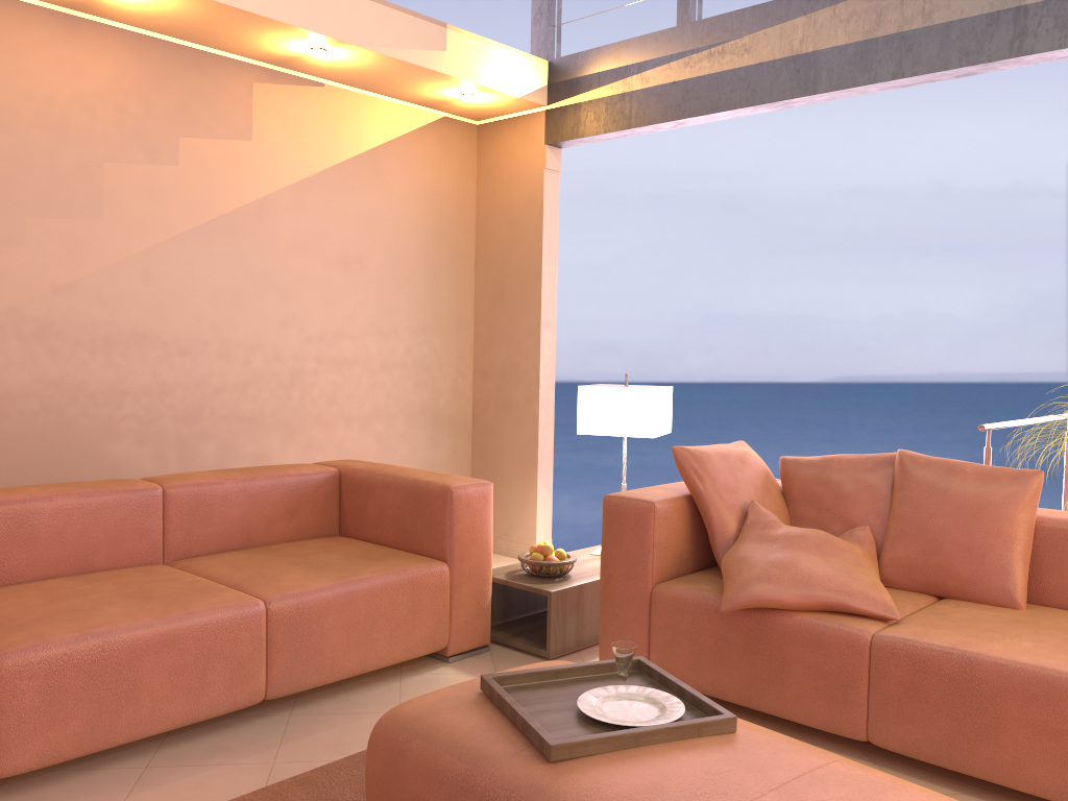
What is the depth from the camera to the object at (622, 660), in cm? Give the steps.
Edges: (633, 642), (623, 680)
Actual span parallel to the image plane ≈ 9.6 cm
Apparent span = sqrt((633 - 623)^2 + (680 - 642)^2) = 39 px
Focal length ≈ 920 px
Depth = focal length * actual span / apparent span = 920 * 9.6 / 39 = 226.5 cm
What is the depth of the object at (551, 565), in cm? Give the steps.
Edges: (518, 558), (576, 561)
Actual span parallel to the image plane ≈ 23.3 cm
Apparent span = sqrt((576 - 518)^2 + (561 - 558)^2) = 58 px
Depth = focal length * actual span / apparent span = 920 * 23.3 / 58 = 369.6 cm
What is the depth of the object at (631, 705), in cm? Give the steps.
Edges: (577, 701), (685, 709)
Actual span parallel to the image plane ≈ 24.2 cm
Apparent span = sqrt((685 - 577)^2 + (709 - 701)^2) = 108 px
Depth = focal length * actual span / apparent span = 920 * 24.2 / 108 = 206.1 cm
